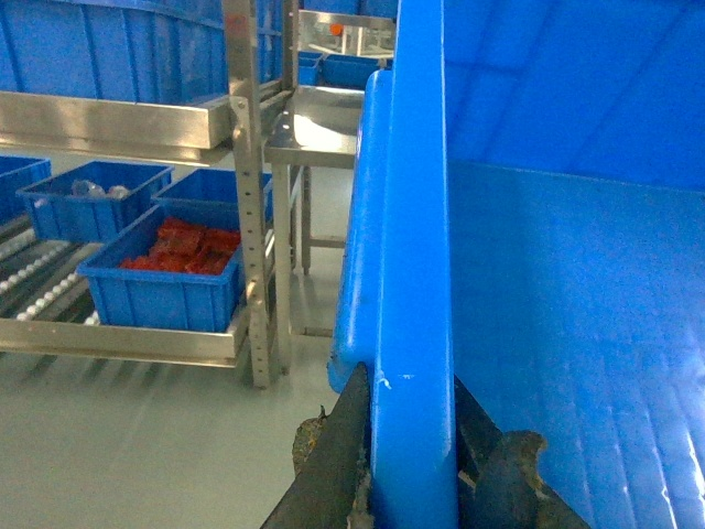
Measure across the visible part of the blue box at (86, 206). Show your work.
True size: about 48.9 cm
Edge pixels: (34, 226), (171, 174)
Size in the image = sqrt((171 - 34)^2 + (226 - 174)^2) = 147 px
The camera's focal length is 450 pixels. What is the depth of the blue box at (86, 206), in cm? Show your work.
Depth = focal length * true size / size in the image = 450 * 48.9 / 147 = 149.7 cm
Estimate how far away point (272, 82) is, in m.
1.315
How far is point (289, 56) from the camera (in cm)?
135.0
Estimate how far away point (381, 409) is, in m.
0.078
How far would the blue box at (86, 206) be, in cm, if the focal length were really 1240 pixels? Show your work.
Depth = focal length * true size / size in the image = 1240 * 48.9 / 147 = 412.5 cm
